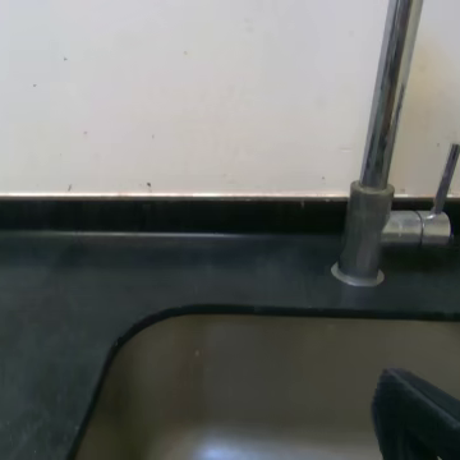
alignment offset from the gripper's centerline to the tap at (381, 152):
right 17.7 centimetres and down 3.2 centimetres
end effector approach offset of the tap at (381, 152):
28.5 centimetres
